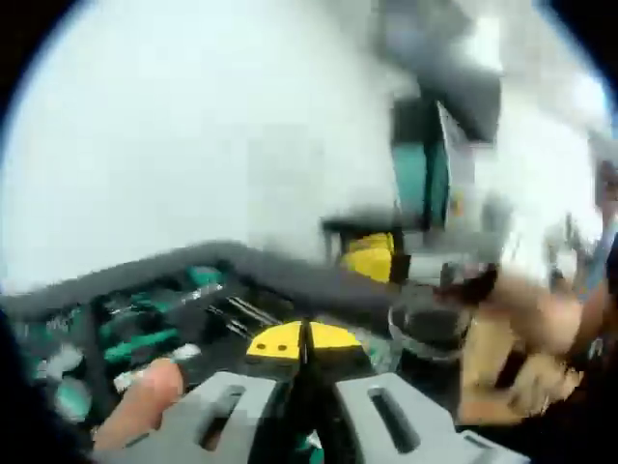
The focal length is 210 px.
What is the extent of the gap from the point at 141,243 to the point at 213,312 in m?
0.370

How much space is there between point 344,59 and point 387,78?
0.736m

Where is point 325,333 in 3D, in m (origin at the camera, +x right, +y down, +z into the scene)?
(0.007, 0.052, 0.097)

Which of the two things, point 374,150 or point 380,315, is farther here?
point 374,150

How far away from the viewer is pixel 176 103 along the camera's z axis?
389 mm

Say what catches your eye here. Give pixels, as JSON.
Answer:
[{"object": "toolbox", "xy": [290, 276]}]

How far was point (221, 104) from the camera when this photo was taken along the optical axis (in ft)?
1.650

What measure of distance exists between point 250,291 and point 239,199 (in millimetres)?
415

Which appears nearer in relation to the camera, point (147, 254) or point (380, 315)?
point (380, 315)

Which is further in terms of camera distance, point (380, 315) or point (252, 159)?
point (252, 159)

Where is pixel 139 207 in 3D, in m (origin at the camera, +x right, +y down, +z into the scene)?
(-0.452, -0.063, 0.389)

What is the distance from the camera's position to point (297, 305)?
29.8 centimetres

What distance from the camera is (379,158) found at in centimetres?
145.0

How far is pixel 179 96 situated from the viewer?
0.386 metres

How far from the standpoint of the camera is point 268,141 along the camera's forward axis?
0.688m

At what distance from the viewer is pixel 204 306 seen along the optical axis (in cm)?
25.5

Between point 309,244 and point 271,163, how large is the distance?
440mm

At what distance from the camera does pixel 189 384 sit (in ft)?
0.390
